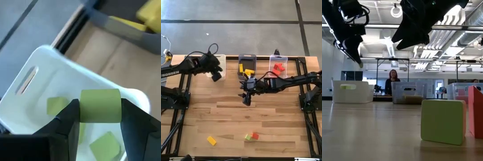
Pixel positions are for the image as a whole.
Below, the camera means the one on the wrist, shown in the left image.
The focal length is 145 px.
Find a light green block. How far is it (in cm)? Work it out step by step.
Position in the image: (99, 105)
Endpoints: (79, 105), (121, 105)
Apparent size = 121 - 79 = 42 px
Physical size ≈ 2.7 cm
Distance from the camera = focal length × physical size / apparent size = 145 × 2.7 / 42 = 9.3 cm
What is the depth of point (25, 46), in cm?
136.8
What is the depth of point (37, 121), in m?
0.284
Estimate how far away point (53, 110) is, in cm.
24.9
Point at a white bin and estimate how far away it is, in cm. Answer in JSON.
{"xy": [31, 80], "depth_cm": 26.2}
